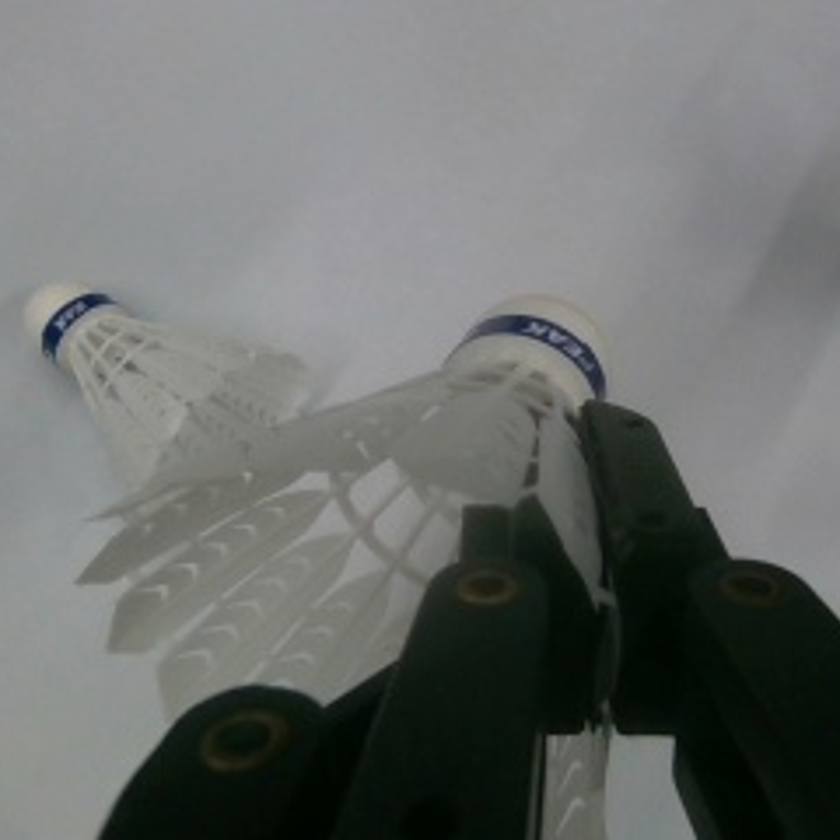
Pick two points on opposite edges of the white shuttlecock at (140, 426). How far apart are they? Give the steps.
Physical span ≈ 4.3 cm
Edges: (123, 481), (172, 331)
Span in the image = √((172 − 123)² + (481 − 331)²) = 158 px
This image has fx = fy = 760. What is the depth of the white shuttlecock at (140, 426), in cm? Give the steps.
Depth = focal length × physical span / span in the image = 760 × 4.3 / 158 = 20.7 cm
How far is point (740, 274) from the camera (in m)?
0.33
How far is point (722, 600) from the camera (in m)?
0.07
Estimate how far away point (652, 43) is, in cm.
34.1
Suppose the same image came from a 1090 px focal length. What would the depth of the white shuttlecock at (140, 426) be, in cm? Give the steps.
Depth = focal length × physical span / span in the image = 1090 × 4.3 / 158 = 29.7 cm
